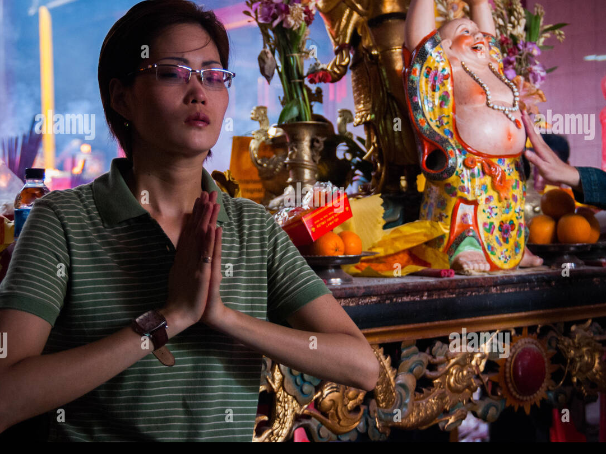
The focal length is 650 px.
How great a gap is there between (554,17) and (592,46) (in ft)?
0.97

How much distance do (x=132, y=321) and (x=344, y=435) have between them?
2.18 ft

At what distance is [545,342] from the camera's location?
169 centimetres

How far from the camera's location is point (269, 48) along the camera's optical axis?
1.90 m

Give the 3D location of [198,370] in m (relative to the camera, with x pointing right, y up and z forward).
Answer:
(-0.14, -0.20, 0.90)

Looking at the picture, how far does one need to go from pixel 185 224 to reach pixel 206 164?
20.0 inches

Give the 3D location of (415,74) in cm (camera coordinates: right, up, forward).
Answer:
(28, 38, 160)

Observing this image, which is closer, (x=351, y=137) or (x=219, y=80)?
(x=219, y=80)

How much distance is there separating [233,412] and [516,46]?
1776 mm

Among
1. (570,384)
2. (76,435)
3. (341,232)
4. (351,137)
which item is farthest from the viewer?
(351,137)

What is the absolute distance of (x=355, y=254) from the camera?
1400 mm

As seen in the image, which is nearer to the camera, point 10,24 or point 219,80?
point 219,80

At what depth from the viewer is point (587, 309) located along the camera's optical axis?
69.7 inches

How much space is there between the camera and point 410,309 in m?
1.41

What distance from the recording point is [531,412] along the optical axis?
7.87 ft

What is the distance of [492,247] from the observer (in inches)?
64.5

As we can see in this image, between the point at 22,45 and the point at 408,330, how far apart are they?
3.93 m

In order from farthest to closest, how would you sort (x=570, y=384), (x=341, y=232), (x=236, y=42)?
(x=236, y=42), (x=570, y=384), (x=341, y=232)

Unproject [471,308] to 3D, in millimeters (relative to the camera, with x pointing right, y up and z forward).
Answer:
(395, -192, 1513)

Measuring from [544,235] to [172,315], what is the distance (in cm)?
136

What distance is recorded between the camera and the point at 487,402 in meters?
1.59

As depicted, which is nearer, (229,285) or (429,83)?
(229,285)
